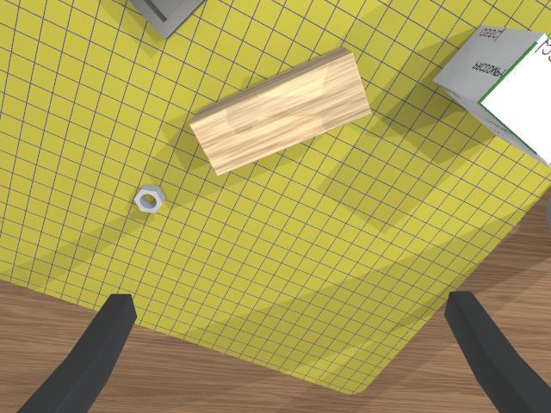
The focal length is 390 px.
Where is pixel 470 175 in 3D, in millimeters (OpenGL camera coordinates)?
(153, 25, -305)

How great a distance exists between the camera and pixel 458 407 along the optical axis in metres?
0.441

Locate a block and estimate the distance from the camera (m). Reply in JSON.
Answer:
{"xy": [281, 111], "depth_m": 0.242}

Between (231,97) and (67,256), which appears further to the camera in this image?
(67,256)

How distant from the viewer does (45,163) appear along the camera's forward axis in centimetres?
29.7

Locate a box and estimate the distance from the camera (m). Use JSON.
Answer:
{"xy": [505, 86], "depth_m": 0.206}

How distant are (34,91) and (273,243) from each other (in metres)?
0.210

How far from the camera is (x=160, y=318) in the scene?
0.373 meters

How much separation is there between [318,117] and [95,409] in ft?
1.362

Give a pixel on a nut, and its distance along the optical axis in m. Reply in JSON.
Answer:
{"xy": [146, 204], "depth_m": 0.309}

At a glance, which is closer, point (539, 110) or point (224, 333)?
point (539, 110)

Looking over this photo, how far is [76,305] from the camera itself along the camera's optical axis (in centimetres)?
36.4

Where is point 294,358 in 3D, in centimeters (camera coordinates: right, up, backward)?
(2.0, -15.7, -40.0)

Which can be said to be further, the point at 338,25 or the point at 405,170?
the point at 405,170

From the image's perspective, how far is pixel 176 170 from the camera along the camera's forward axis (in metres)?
0.300

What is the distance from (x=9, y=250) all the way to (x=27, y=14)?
196 millimetres

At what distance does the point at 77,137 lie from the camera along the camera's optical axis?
28.7 centimetres

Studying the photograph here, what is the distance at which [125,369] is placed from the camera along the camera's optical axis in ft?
1.333

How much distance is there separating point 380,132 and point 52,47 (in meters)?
0.233

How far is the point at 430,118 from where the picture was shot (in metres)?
0.283
